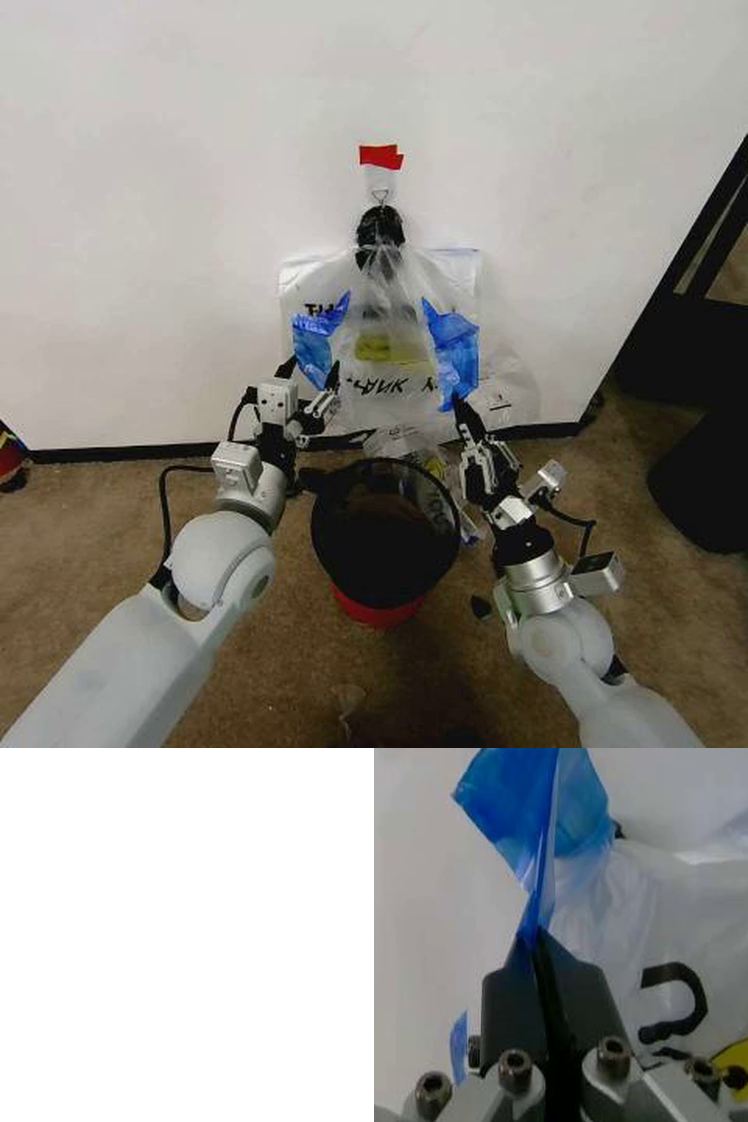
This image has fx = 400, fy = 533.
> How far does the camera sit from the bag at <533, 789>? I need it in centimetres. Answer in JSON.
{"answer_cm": 15.7}
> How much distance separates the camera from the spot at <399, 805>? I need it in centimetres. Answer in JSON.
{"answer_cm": 55.2}
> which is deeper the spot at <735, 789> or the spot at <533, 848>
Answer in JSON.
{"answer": "spot at <735, 789>"}
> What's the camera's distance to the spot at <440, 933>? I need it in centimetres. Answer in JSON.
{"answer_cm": 53.9}
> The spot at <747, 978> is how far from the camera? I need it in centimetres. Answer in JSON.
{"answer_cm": 32.1}
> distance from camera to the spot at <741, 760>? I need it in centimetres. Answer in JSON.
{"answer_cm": 36.3}
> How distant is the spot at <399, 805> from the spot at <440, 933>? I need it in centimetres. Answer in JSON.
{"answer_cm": 15.3}
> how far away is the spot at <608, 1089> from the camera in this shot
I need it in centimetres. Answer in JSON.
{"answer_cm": 9.1}
